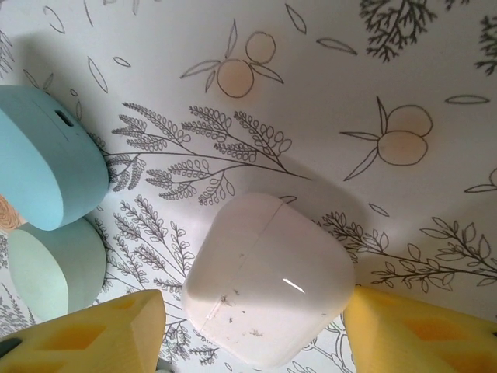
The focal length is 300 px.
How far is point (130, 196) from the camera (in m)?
0.124
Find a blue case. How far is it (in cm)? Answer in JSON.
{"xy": [54, 175], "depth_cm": 10.1}
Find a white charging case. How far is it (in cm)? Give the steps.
Location: (269, 280)
Endpoints: (204, 242), (325, 325)
Span in the image = sqrt((325 - 204)**2 + (325 - 242)**2) = 147 px
Physical span ~ 4.2 cm
Depth = focal length * physical span / span in the image = 300 * 4.2 / 147 = 8.6 cm
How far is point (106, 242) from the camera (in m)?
0.144
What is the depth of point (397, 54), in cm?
6.7
